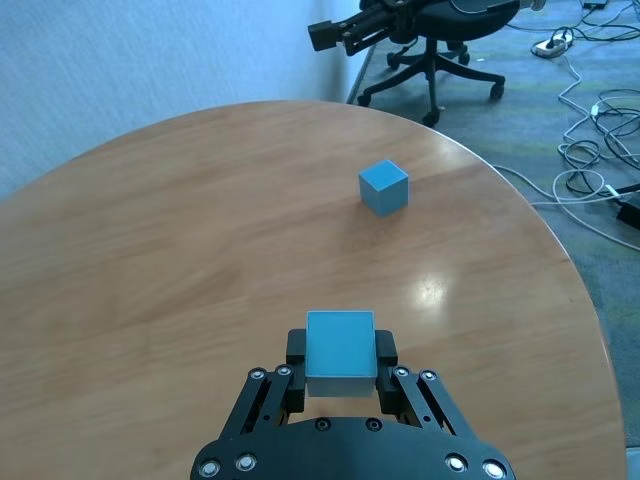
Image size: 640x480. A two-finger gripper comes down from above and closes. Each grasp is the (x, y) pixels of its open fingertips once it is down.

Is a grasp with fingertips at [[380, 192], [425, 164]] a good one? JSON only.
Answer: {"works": false, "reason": "finger_hits_object"}

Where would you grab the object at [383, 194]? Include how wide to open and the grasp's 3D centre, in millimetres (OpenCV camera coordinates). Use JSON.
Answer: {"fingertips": [[344, 182], [427, 211]], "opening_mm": 81, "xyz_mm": [58, -41, 338]}

